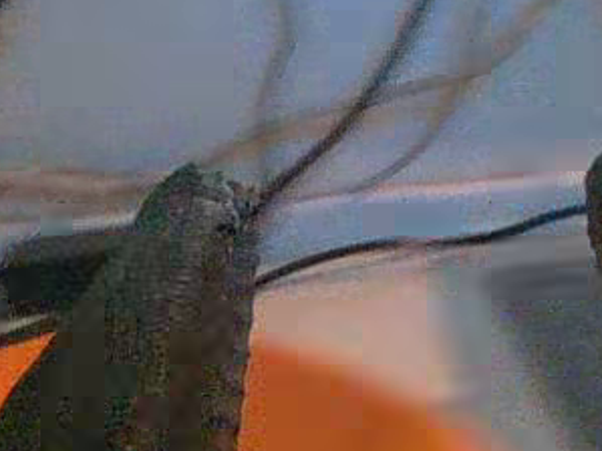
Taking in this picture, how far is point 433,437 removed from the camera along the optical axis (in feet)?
0.584

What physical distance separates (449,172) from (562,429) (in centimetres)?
23.7

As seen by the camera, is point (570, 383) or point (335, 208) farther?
point (335, 208)

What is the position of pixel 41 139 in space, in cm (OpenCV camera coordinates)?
(-15.5, -5.1, 49.9)

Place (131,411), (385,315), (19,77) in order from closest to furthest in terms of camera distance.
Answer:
(131,411) → (385,315) → (19,77)

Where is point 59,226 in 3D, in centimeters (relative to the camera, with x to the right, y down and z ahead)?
(-14.3, 0.0, 50.3)

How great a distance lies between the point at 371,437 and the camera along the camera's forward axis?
0.625ft

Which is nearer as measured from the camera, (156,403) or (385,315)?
(156,403)

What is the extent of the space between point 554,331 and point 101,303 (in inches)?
12.90

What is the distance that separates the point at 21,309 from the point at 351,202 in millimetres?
194

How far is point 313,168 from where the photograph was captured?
49.7 centimetres

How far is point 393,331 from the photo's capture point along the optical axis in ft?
1.292

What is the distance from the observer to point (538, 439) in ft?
0.942

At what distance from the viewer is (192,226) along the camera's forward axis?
0.086 metres

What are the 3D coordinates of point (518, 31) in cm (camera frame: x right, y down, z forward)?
(13.0, -11.5, 47.1)

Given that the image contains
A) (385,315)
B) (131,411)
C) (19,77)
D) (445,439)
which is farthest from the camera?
(19,77)

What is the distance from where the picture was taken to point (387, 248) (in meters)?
0.489

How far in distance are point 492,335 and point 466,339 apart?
0.48 inches

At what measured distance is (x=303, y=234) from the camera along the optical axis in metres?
0.497

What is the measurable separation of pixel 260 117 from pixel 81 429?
42.7cm

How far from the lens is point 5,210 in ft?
1.664

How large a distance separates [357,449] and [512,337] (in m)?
0.198

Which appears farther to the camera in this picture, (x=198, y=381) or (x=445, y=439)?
(x=445, y=439)
